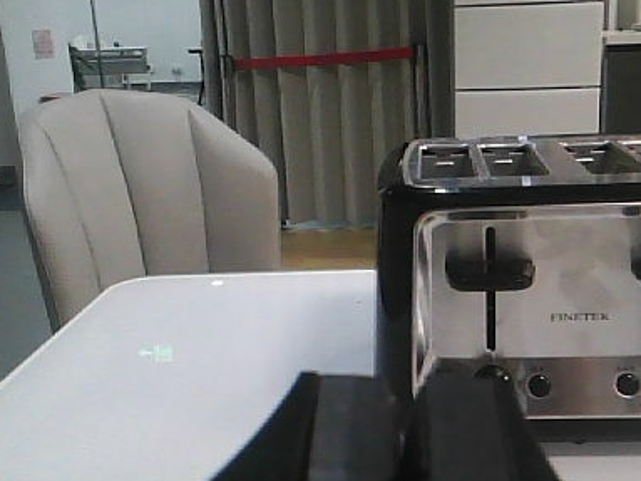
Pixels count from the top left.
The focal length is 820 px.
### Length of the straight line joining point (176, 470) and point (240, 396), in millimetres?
108 millimetres

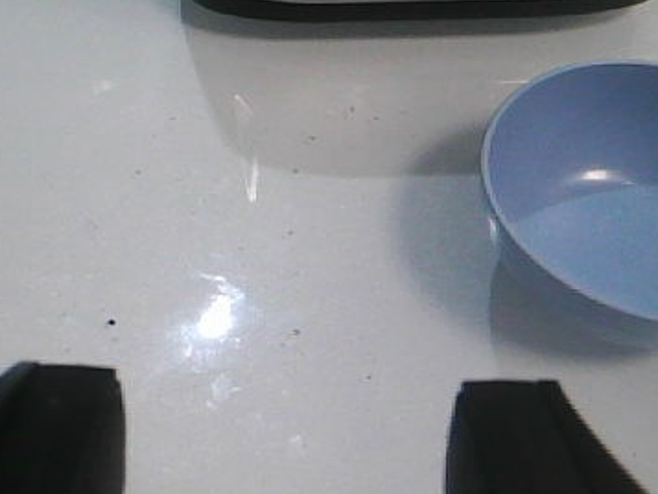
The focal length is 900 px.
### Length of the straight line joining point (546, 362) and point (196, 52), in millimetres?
243 millimetres

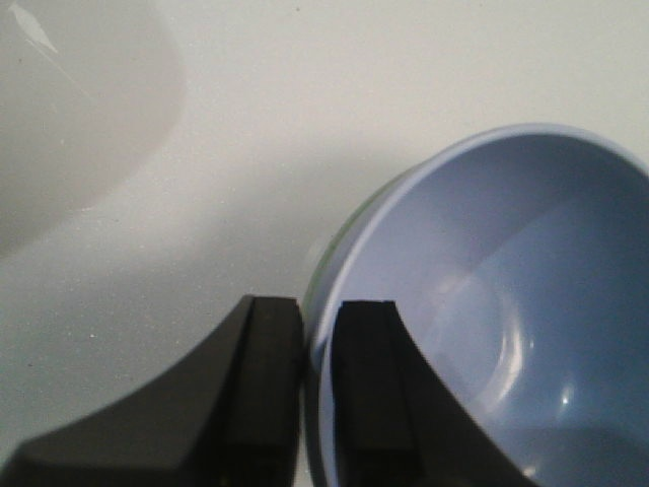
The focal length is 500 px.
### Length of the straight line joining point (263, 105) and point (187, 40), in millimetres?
42 millimetres

